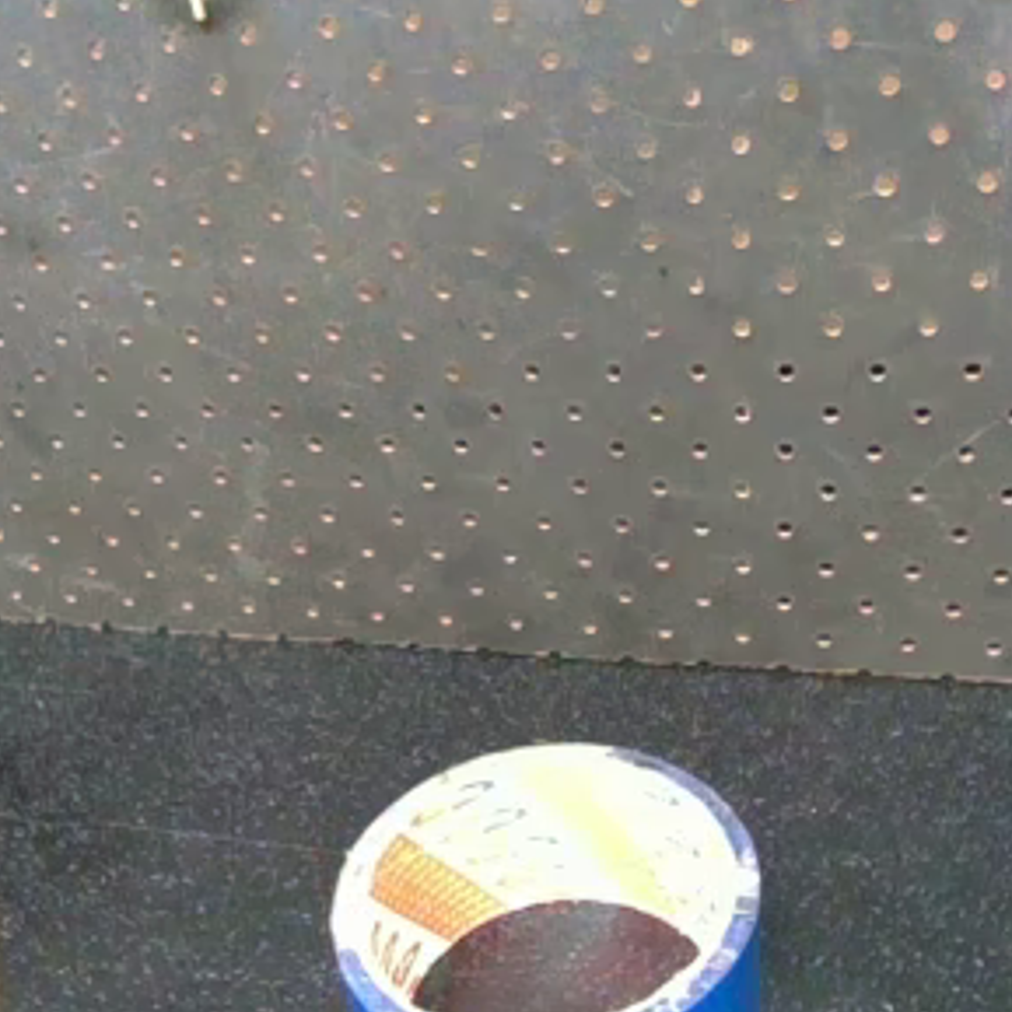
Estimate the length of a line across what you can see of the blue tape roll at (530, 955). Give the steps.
Actual size ≈ 8.6 cm
Edge pixels: (337, 955), (758, 955)
Apparent size = 758 - 337 = 421 px
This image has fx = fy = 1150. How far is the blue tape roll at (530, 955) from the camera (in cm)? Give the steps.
Distance from the camera = focal length * actual size / apparent size = 1150 * 8.6 / 421 = 23.5 cm
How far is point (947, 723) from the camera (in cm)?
36.4
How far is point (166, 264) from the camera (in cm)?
38.8
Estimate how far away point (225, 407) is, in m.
0.411
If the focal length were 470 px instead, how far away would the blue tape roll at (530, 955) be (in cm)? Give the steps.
Distance from the camera = focal length * actual size / apparent size = 470 * 8.6 / 421 = 9.6 cm
